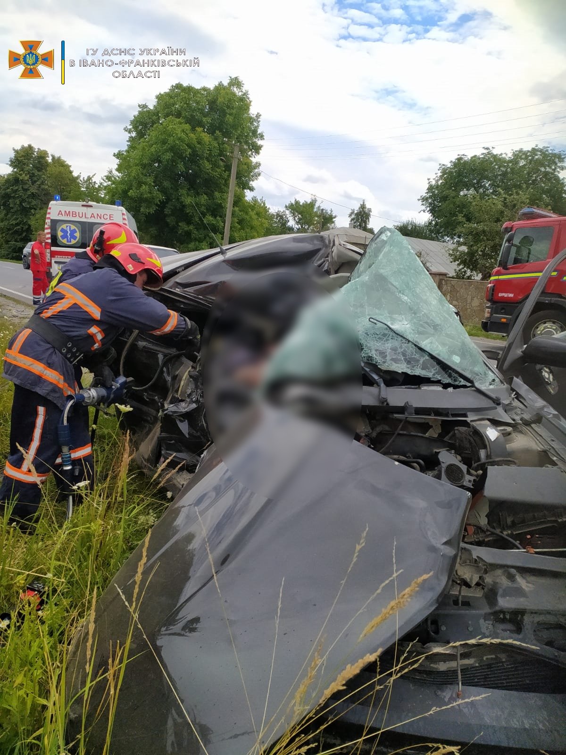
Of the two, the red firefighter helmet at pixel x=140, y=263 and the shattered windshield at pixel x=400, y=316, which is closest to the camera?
The shattered windshield is closer to the camera.
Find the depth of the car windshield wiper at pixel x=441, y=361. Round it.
The car windshield wiper at pixel x=441, y=361 sits about 243 cm away.
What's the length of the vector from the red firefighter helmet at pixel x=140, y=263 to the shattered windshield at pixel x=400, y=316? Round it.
It's about 125 cm.
